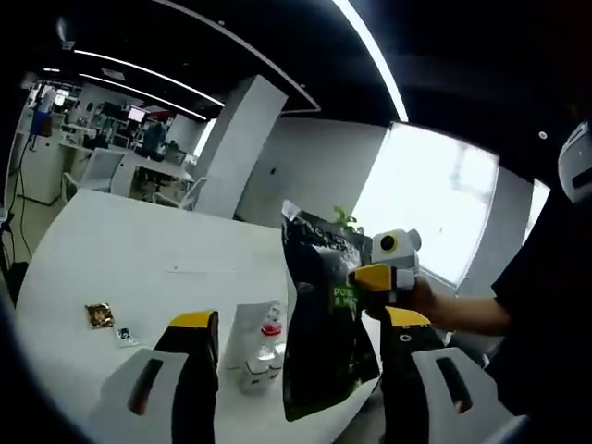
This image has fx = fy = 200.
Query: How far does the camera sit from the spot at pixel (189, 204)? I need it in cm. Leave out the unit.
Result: 189
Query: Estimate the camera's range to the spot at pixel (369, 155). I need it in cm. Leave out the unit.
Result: 263
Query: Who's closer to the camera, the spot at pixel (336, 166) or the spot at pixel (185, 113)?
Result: spot at pixel (336, 166)
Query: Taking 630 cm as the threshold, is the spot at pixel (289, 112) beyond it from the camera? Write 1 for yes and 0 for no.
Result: 0
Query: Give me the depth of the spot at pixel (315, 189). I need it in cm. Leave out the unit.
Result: 304
